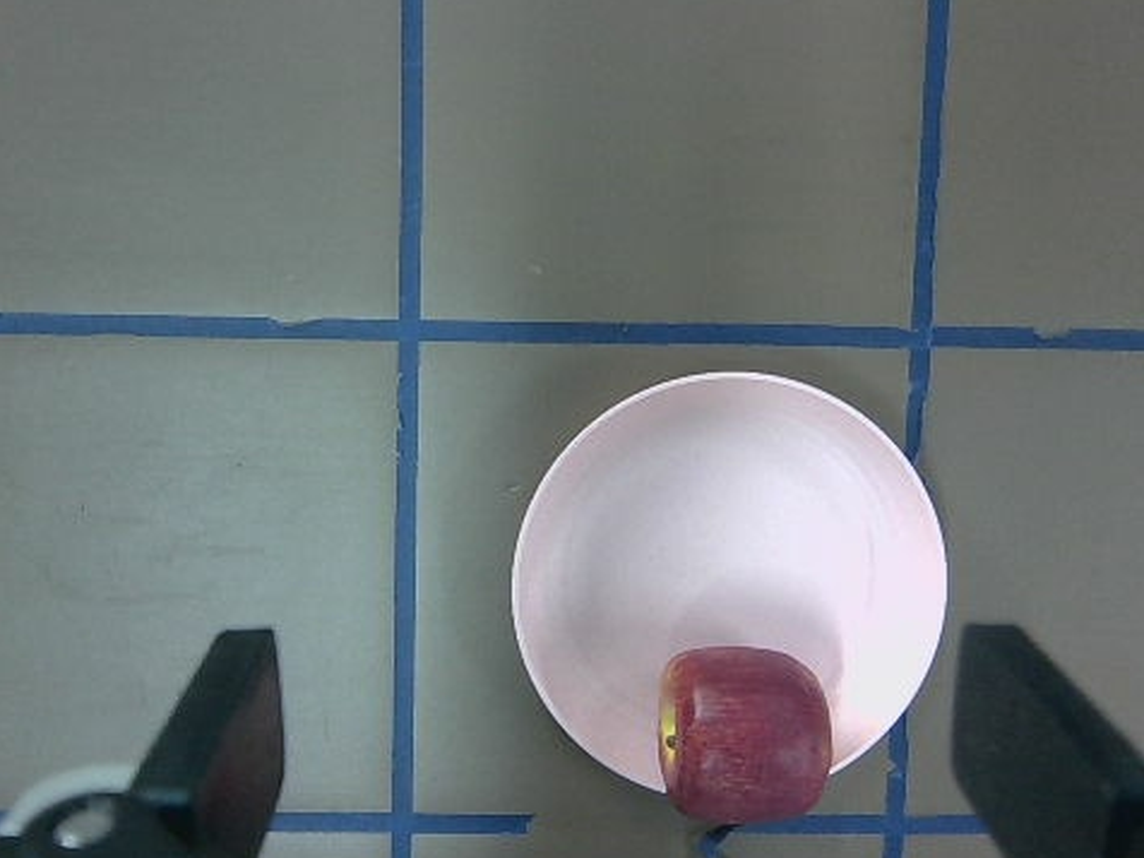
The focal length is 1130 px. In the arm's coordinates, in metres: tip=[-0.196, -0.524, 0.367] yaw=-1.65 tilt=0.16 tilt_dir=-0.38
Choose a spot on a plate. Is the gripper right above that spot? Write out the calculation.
Plate: at (731, 508)
Where the gripper would land: (540, 423)
Offset right in the image ≈ 0.090 m
Offset up in the image ≈ -0.041 m
Image right, in the arm's axes = (cos(yaw), sin(yaw)) = (cos(-1.65), sin(-1.65)) = (-0.079, -0.997)
Image up, in the arm's axes = (-sin(yaw), cos(yaw)) = (0.997, -0.079)
Move = offset right · image right + offset up · image up = 0.090 · (-0.079, -0.997) + (-0.041) · (0.997, -0.079) = (-0.048, -0.086) m
New position = tip + move = (-0.196, -0.524) + (-0.048, -0.086) = (-0.244, -0.610) m
Length of the move = √((-0.048)² + (-0.086)²) = 0.098 m
Lined up (within 0.02 m)? 0.098 ≥ 0.02, so no
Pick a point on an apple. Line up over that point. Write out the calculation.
Apple: at (746, 748)
Where the gripper would land: (540, 423)
Offset right in the image ≈ 0.081 m
Offset up in the image ≈ -0.128 m
Image right, in the arm's axes = (cos(yaw), sin(yaw)) = (cos(-1.65), sin(-1.65)) = (-0.079, -0.997)
Image up, in the arm's axes = (-sin(yaw), cos(yaw)) = (0.997, -0.079)
Move = offset right · image right + offset up · image up = 0.081 · (-0.079, -0.997) + (-0.128) · (0.997, -0.079) = (-0.134, -0.071) m
New position = tip + move = (-0.196, -0.524) + (-0.134, -0.071) = (-0.330, -0.595) m
Length of the move = √((-0.134)² + (-0.071)²) = 0.152 m
Lined up before moving (within 0.02 m)? 0.152 ≥ 0.02, so no
